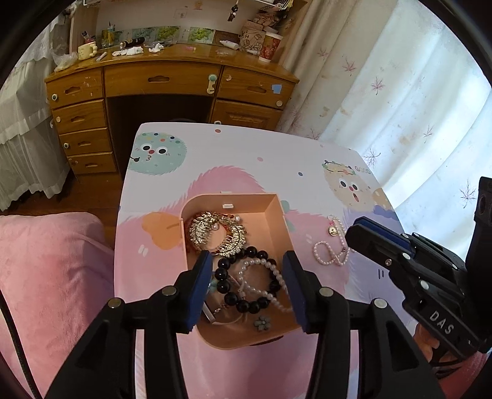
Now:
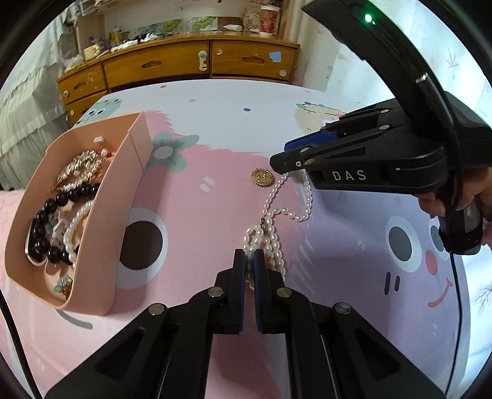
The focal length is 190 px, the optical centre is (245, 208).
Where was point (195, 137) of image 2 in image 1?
[286, 202]
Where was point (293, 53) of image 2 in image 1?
[291, 86]
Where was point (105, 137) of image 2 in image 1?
[234, 205]
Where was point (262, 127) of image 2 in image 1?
[315, 192]
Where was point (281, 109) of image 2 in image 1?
[316, 172]
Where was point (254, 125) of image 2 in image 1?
[310, 190]
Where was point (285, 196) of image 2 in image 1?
[341, 241]
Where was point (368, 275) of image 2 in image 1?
[372, 271]
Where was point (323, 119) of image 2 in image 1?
[339, 177]
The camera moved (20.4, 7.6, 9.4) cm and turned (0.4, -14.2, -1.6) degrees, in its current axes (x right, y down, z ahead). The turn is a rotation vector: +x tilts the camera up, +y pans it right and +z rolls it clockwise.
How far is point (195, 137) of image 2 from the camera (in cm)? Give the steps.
In image 1: (286, 202)
Lens distortion: too large to triangulate
Estimated depth ≈ 20.0 cm
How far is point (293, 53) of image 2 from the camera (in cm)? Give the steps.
In image 1: (291, 86)
Lens distortion: too large to triangulate
Estimated depth ≈ 54.1 cm
